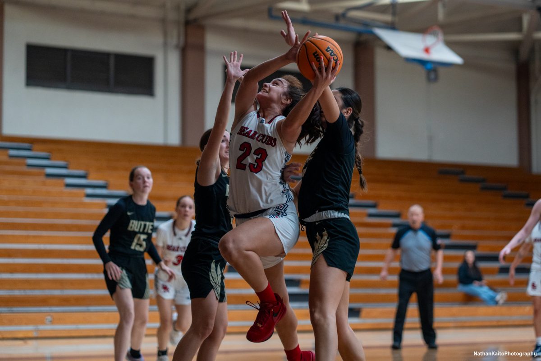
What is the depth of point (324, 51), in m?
6.654
